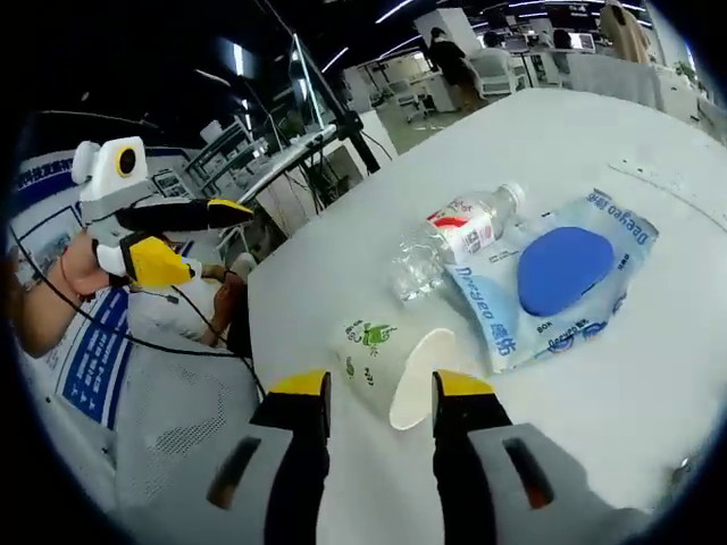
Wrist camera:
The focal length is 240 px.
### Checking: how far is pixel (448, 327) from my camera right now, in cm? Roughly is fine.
Looks like 20 centimeters.

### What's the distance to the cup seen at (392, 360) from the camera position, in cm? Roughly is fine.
13 centimeters from the camera.

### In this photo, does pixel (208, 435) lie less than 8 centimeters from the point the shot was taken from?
Nope.

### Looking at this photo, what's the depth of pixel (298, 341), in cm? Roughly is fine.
Roughly 27 centimeters from the viewpoint.

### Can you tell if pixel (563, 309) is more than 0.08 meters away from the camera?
Yep.

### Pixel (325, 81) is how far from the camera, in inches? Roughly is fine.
Maybe 19 inches.

